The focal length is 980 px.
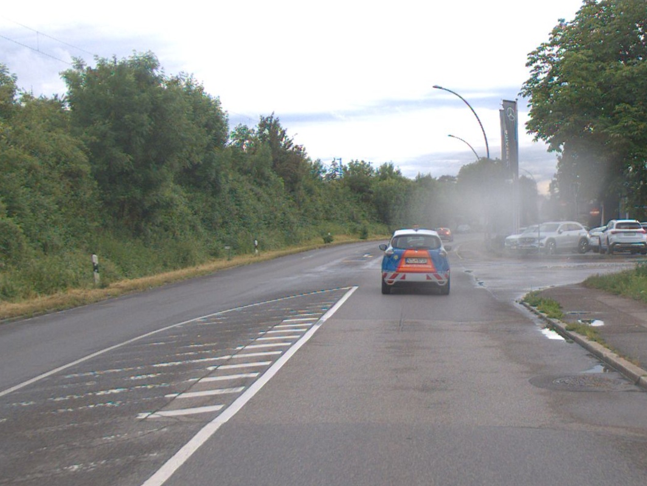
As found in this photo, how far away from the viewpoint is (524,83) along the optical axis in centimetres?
2927

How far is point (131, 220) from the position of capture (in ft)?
142

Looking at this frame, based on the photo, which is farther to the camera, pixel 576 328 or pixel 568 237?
pixel 568 237

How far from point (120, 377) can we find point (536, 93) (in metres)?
21.1

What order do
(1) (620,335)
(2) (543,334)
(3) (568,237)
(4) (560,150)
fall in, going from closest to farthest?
(1) (620,335), (2) (543,334), (4) (560,150), (3) (568,237)

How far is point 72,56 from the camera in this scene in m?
42.0

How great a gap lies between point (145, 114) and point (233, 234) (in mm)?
18449

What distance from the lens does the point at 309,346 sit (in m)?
13.1

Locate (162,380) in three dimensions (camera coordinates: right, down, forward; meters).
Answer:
(-1.66, 1.35, 10.45)

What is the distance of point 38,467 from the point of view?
21.8ft

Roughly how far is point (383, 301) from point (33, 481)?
15.0 meters

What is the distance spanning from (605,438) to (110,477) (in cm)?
350

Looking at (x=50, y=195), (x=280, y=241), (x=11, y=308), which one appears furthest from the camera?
(x=280, y=241)

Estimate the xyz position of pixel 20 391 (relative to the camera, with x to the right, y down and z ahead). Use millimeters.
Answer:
(-2954, 1391, 10042)

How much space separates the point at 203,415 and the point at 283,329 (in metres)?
6.91

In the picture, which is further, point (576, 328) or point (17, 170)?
point (17, 170)

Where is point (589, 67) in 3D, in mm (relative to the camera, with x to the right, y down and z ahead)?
(7380, -4642, 26689)

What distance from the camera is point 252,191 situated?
69.2 m

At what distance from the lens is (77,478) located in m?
6.33

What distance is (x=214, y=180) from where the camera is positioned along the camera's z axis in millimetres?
57841

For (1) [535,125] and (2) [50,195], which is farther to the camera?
(2) [50,195]

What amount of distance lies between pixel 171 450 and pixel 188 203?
1887 inches

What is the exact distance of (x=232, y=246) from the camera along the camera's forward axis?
170 feet
